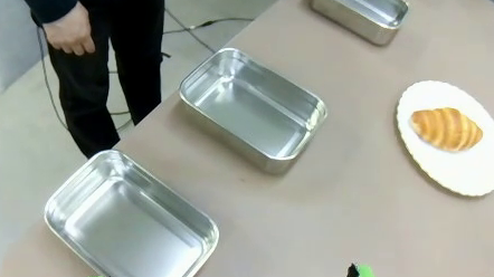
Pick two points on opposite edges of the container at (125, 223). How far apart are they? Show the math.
Physical size ≈ 12.9 cm
Edge pixels: (94, 268), (165, 187)
Size in the image = √((165 - 94)² + (268 - 187)²) = 108 px
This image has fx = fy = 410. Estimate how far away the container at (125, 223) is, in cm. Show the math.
Depth = focal length · physical size / size in the image = 410 · 12.9 / 108 = 49.0 cm
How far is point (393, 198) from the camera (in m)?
0.532
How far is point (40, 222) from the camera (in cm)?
50.0
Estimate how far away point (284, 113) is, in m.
0.589
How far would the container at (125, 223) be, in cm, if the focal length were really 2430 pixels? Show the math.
Depth = focal length · physical size / size in the image = 2430 · 12.9 / 108 = 290.2 cm
